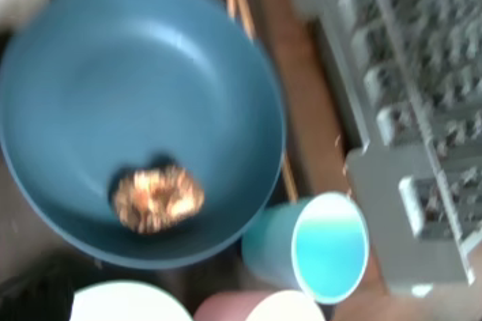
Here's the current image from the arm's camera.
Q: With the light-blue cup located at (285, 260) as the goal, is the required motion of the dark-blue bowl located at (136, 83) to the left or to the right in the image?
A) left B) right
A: B
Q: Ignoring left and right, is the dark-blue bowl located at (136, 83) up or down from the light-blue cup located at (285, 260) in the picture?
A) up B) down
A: A
